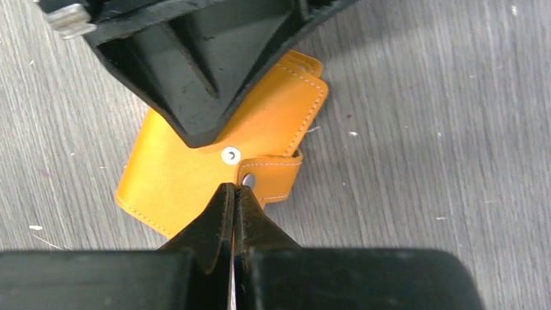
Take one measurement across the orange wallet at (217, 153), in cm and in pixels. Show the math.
Physical span ≈ 11.2 cm
Opposite edges: (115, 196), (316, 113)
Apparent span = sqrt((316 - 115)^2 + (196 - 113)^2) = 217 px
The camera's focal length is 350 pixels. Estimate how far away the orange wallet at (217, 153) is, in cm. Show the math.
Depth = focal length * physical span / apparent span = 350 * 11.2 / 217 = 18.1 cm
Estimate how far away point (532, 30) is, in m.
0.162
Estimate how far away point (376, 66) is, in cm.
17.4
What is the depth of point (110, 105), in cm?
19.6
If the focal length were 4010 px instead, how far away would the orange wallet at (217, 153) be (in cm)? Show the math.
Depth = focal length * physical span / apparent span = 4010 * 11.2 / 217 = 207.0 cm
